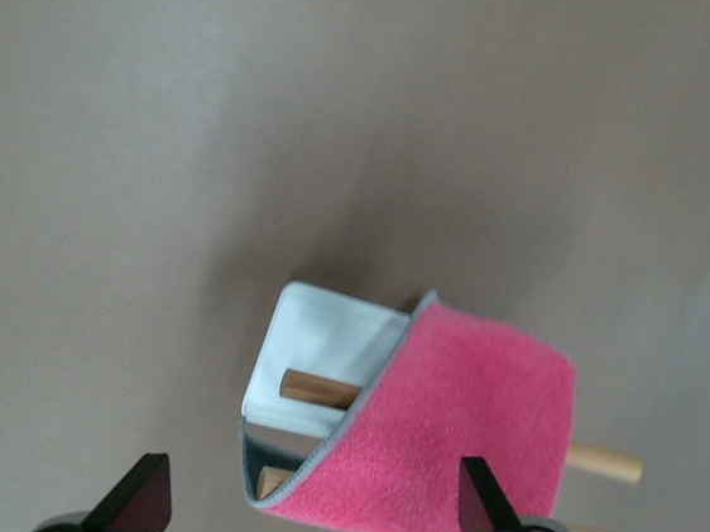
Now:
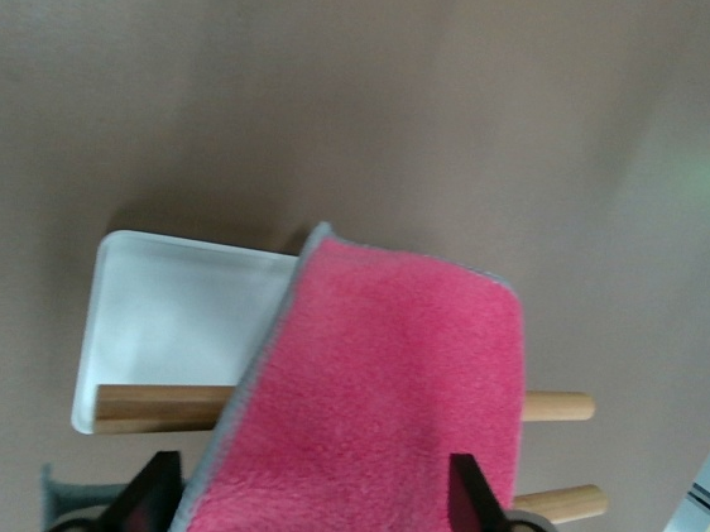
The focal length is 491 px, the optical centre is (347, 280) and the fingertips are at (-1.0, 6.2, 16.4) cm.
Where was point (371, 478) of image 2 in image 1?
[445, 460]
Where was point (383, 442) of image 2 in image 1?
[456, 440]
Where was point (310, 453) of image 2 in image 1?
[407, 432]
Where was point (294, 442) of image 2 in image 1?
[398, 423]
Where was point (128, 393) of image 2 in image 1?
[303, 376]
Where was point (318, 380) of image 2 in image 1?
[418, 390]
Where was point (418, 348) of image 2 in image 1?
[489, 385]
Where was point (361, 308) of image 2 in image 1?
[452, 351]
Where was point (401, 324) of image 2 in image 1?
[478, 367]
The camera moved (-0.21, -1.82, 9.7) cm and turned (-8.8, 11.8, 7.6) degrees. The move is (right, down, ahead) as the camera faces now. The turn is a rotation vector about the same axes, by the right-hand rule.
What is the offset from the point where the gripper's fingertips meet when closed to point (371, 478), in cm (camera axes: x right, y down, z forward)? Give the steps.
In image 1: (445, 460)
Lens distortion: small
Corrected for the turn = (445, 460) rotated by (8.8, -11.8, -7.6) degrees = (357, 368)
Disparity in y = 368 − 478 = -110 px
Pixels from centre = 368 − 280 = 88 px
Depth = (focal length × move down − pixels from centre × move ahead) / disparity = (491 × (-1.82) − 88 × 9.7) / (-110) = (-893.62 − 853.6) / (-110) = -1747.22 / (-110) = 15.9 cm
Right of the camera = (x − centre x) × depth / focal length = (371 − 347) × 15.9 / 491 = 0.8 cm
Down from the camera = (y − centre y) × depth / focal length = (478 − 280) × 15.9 / 491 = 6.4 cm
From the fingertips = (right, down, depth) − fingertips = (0.8, 6.4, 15.9) − (-1.0, 6.2, 16.4) = (1.8, 0.2, -0.5) cm
Between the fingers? yes
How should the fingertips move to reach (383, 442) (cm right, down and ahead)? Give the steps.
In image 1: (456, 440)
Lens distortion: small
Corrected for the turn = (456, 440) rotated by (8.8, -11.8, -7.6) degrees = (365, 349)
Disparity in y = 349 − 442 = -93 px
Pixels from centre = 349 − 280 = 69 px
Depth = (focal length × move down − pixels from centre × move ahead) / disparity = (491 × (-1.82) − 69 × 9.7) / (-93) = (-893.62 − 669.3) / (-93) = -1562.92 / (-93) = 16.8 cm
Right of the camera = (x − centre x) × depth / focal length = (383 − 347) × 16.8 / 491 = 1.2 cm
Down from the camera = (y − centre y) × depth / focal length = (442 − 280) × 16.8 / 491 = 5.5 cm
From the fingertips = (right, down, depth) − fingertips = (1.2, 5.5, 16.8) − (-1.0, 6.2, 16.4) = (2.2, -0.7, 0.4) cm
Between the fingers? maybe
